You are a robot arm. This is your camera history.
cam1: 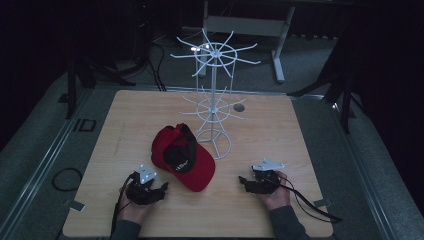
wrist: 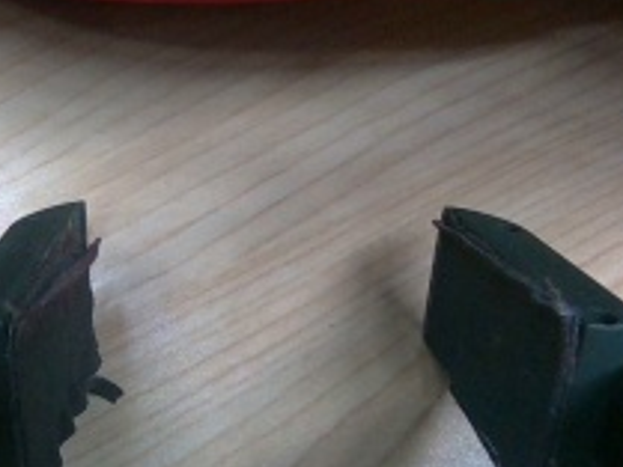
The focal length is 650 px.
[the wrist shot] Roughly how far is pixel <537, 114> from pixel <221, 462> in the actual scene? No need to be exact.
~0.09m

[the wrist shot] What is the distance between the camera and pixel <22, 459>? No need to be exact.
~0.06m

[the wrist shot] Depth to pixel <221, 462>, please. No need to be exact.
~0.10m

